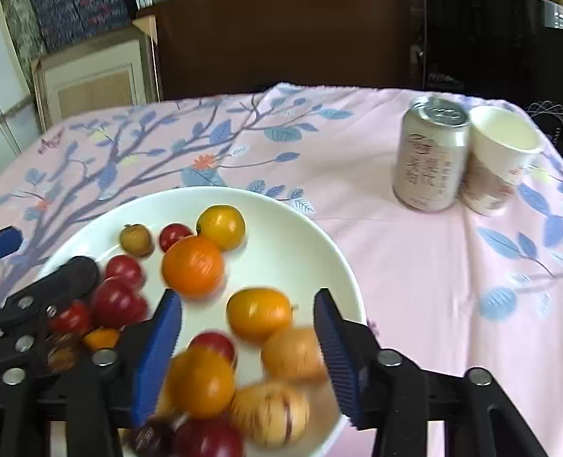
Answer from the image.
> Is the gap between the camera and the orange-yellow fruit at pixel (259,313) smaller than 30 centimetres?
yes
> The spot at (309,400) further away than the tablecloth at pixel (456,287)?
no
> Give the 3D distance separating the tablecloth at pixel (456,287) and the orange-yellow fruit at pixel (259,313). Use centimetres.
roughly 15.3 centimetres
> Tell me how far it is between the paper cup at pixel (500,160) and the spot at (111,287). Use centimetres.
roughly 31.1 centimetres
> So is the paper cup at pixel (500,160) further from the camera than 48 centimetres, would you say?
no
